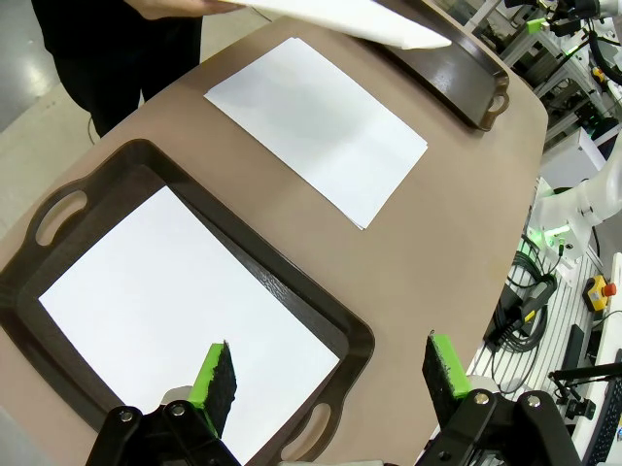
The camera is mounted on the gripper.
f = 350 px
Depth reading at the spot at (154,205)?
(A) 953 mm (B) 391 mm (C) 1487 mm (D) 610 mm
B
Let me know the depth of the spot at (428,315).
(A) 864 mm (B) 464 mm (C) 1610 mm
B
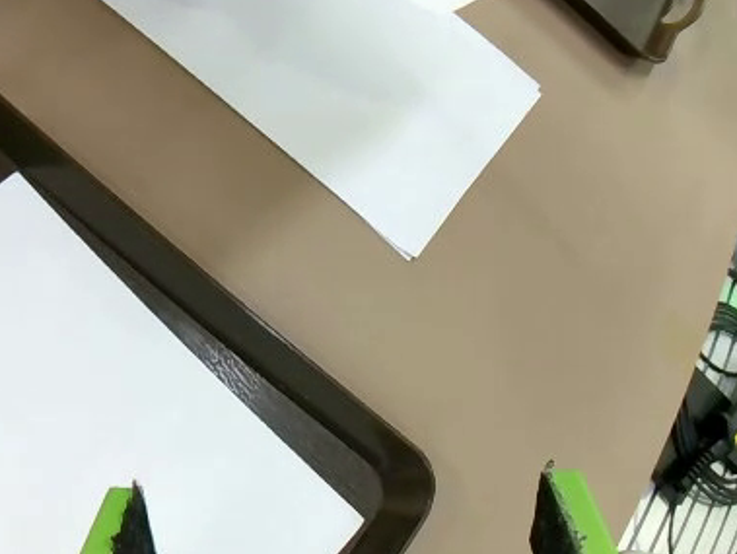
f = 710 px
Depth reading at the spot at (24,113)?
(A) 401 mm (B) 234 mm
A
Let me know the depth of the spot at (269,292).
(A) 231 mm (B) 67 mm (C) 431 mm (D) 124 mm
C
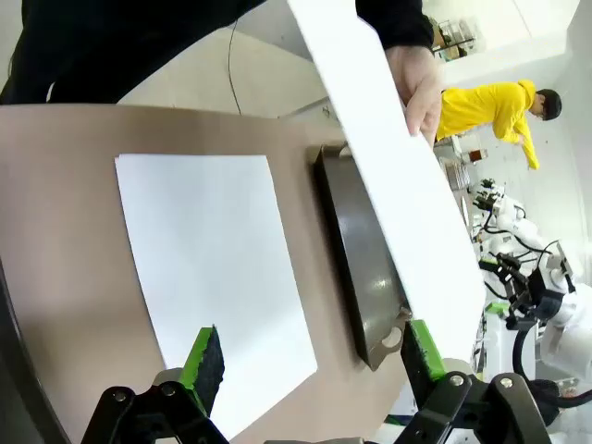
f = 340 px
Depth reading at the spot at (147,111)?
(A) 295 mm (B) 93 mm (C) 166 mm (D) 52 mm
A
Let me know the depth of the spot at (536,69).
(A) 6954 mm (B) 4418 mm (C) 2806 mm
C
